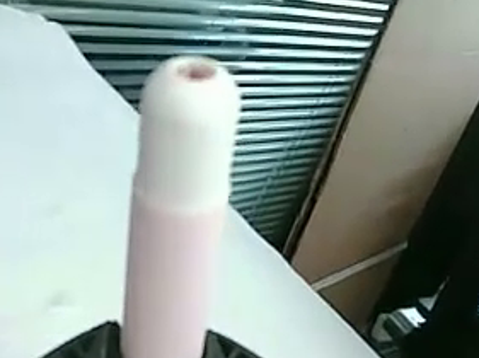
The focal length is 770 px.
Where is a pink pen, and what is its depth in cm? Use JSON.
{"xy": [191, 96], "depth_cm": 11.3}
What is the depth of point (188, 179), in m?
0.12
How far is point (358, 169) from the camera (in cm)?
130.2
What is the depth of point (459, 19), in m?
1.20
